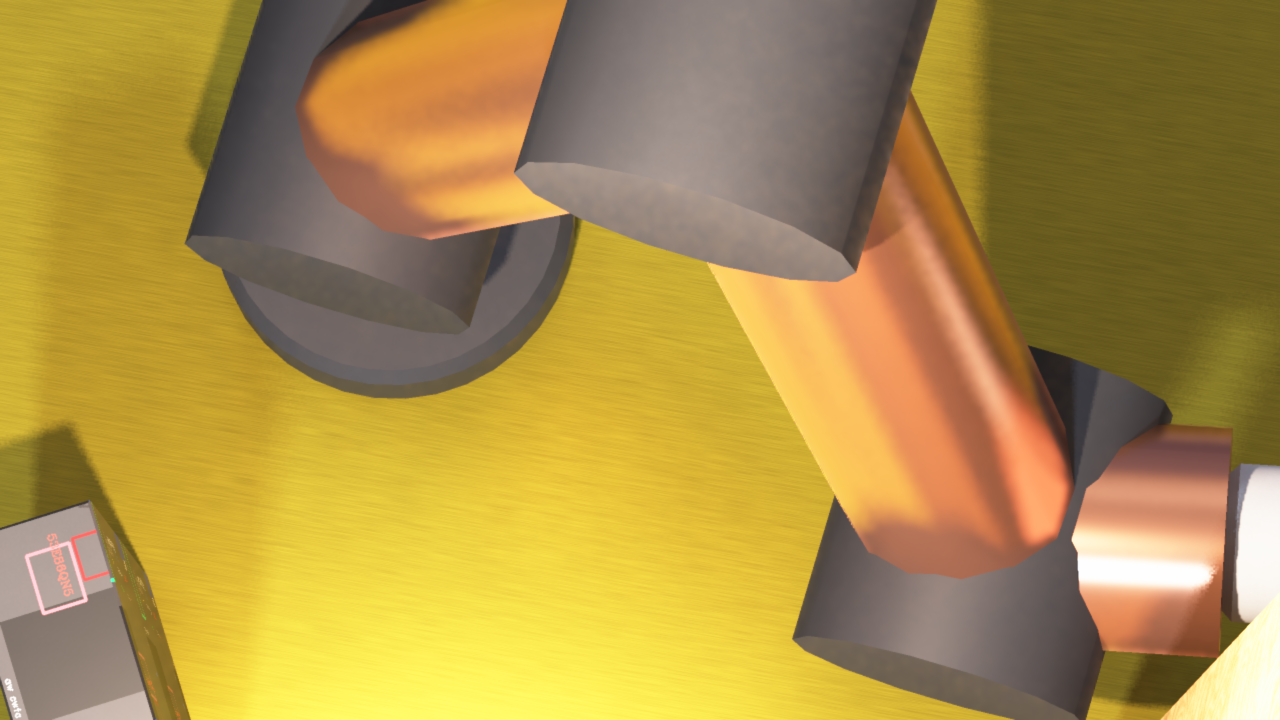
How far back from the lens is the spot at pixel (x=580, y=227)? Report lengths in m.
1.70 metres

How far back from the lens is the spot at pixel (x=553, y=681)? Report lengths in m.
1.67 metres

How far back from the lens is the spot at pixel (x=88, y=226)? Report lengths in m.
1.70 metres

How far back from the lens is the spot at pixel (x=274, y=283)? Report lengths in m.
1.58 metres

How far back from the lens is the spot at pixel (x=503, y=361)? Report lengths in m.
1.69 metres

